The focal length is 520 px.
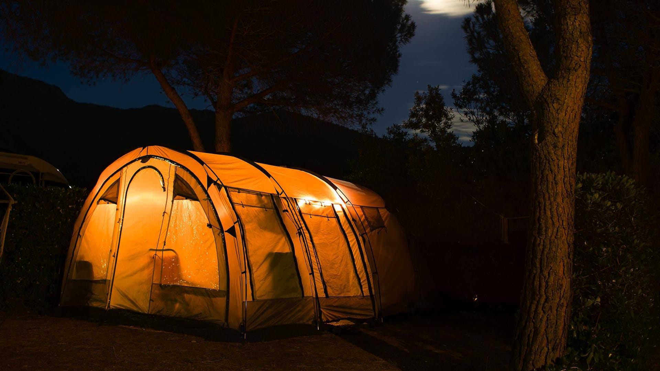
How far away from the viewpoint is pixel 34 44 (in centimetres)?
913

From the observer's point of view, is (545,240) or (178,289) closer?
(545,240)

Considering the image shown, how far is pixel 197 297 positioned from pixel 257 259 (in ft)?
2.79

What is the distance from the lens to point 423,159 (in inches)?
545

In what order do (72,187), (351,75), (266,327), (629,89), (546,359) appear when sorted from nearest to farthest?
1. (546,359)
2. (266,327)
3. (72,187)
4. (629,89)
5. (351,75)

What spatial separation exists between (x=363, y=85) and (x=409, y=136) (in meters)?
3.40

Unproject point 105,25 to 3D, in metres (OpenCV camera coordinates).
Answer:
(-4.20, -3.00, 9.77)

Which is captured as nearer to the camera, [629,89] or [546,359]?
[546,359]

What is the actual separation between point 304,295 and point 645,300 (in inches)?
144

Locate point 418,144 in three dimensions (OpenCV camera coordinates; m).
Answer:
(2.43, -1.13, 14.25)

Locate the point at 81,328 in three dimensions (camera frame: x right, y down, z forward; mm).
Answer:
(-2971, 1711, 6254)

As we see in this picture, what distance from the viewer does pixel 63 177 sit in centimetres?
1250

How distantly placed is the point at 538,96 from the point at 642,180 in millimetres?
7082

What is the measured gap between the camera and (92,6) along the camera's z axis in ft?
29.4

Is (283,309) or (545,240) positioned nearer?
(545,240)

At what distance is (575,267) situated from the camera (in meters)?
4.61

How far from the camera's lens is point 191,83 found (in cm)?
1170

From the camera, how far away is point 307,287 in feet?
21.6

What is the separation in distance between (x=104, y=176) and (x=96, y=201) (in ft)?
1.17

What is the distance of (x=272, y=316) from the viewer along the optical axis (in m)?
6.16

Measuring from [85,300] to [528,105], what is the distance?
597 centimetres

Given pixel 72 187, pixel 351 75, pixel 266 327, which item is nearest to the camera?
pixel 266 327

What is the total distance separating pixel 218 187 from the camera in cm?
618
